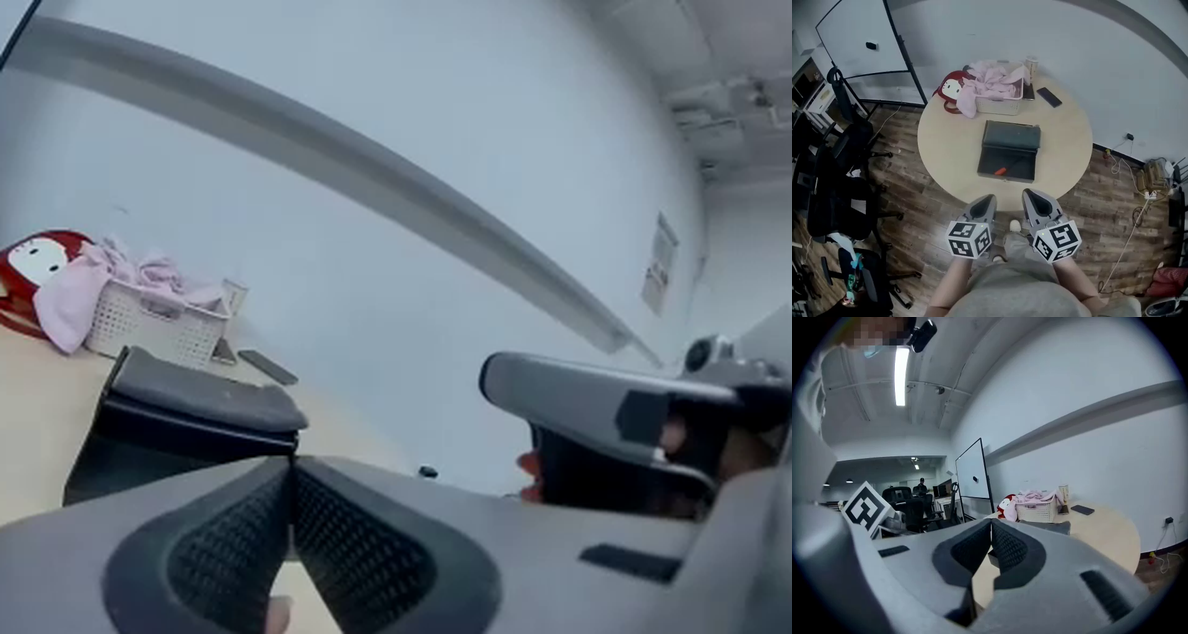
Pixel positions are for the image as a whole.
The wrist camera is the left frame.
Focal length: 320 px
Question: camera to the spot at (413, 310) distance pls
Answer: 1.214 m

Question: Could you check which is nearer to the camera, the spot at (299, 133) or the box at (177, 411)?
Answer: the box at (177, 411)

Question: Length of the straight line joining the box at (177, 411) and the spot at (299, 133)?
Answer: 0.936 m

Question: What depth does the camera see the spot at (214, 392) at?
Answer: 0.360 m

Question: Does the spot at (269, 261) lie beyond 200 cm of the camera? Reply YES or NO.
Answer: NO

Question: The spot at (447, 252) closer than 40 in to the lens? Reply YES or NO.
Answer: NO

